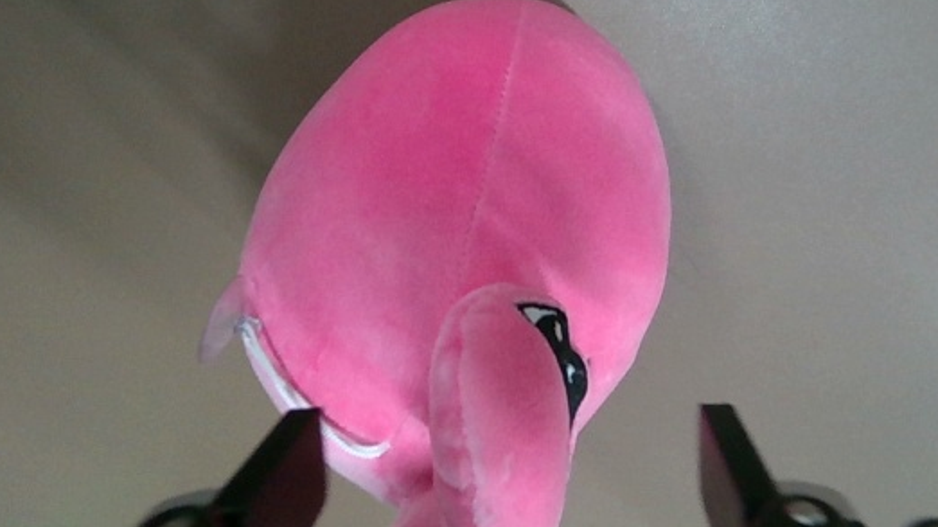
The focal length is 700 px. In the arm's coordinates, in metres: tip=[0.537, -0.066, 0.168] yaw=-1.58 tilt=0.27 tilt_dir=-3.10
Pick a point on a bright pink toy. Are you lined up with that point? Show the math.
Bright pink toy: at (448, 285)
Spot straight below the gripper: (512, 423)
Offset right in the image ≈ -0.016 m
Offset up in the image ≈ 0.024 m
Image right, in the arm's axes = (cos(yaw), sin(yaw)) = (cos(-1.58), sin(-1.58)) = (-0.009, -1.000)
Image up, in the arm's axes = (-sin(yaw), cos(yaw)) = (1.000, -0.009)
Move = offset right * image right + offset up * image up = -0.016 * (-0.009, -1.000) + 0.024 * (1.000, -0.009) = (0.024, 0.016) m
New position = tip + move = (0.537, -0.066) + (0.024, 0.016) = (0.561, -0.050) m
Distance to move = sqrt(0.024^2 + 0.016^2) = 0.029 m
Lined up (within 0.02 m)? 0.029 >= 0.02, so no
